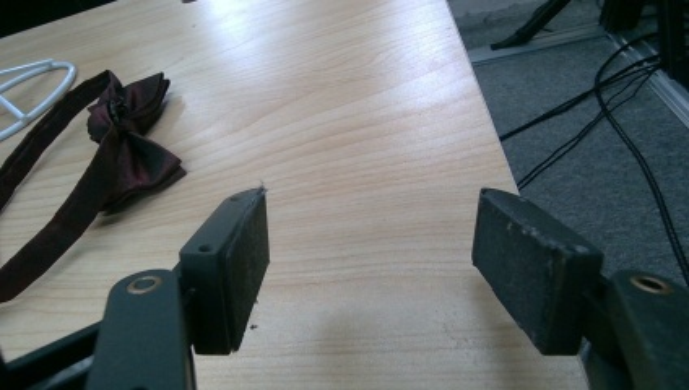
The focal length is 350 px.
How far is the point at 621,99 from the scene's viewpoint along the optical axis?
0.980 meters

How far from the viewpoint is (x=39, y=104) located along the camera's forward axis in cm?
31.0

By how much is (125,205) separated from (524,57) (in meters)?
1.342

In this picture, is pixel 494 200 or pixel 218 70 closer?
pixel 494 200

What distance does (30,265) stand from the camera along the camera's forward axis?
16.4 cm

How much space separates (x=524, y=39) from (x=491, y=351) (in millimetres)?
1400

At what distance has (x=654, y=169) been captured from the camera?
830 mm

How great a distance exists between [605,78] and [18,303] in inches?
52.79

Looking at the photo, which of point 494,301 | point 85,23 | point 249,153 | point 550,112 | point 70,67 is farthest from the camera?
point 550,112

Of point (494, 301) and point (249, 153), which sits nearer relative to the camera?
point (494, 301)

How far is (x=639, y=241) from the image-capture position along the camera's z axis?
74.2 cm

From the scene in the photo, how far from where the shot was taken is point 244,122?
21.2 centimetres

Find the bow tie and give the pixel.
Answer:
(122, 155)

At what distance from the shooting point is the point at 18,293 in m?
0.165

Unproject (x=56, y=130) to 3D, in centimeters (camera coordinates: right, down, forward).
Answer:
(-20.7, -4.6, 25.2)

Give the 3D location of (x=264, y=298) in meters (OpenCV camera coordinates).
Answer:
(-0.031, 0.040, 0.138)

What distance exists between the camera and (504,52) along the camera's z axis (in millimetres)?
1254

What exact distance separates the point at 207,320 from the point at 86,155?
0.232 metres
